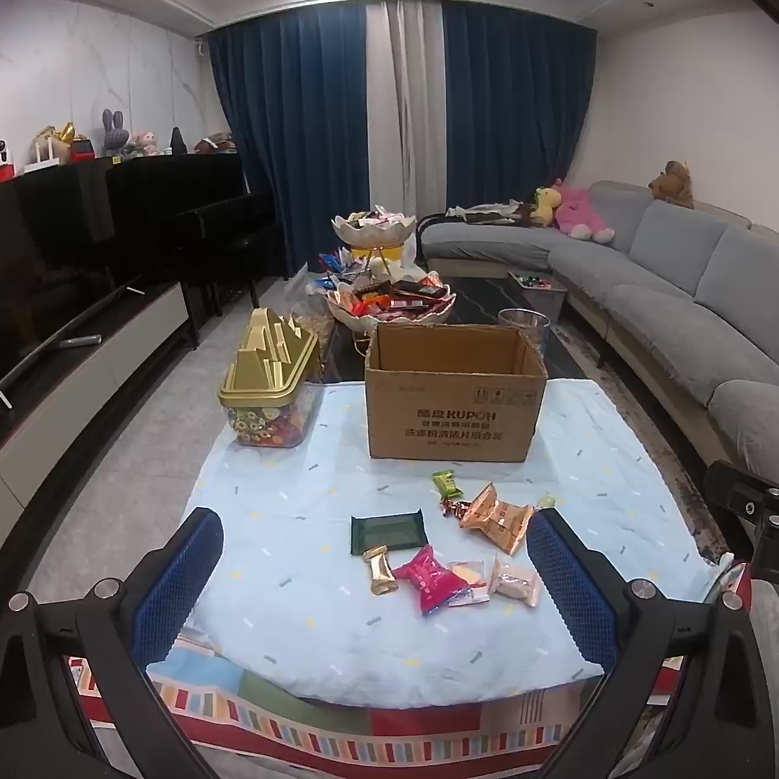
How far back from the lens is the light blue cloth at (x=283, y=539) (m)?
0.427m
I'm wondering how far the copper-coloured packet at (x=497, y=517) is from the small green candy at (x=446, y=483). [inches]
3.7in
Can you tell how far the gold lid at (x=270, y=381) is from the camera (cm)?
51.4cm
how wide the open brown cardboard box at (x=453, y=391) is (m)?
0.228m
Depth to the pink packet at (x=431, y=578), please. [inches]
13.8in
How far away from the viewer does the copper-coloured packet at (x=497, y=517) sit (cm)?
39.8cm
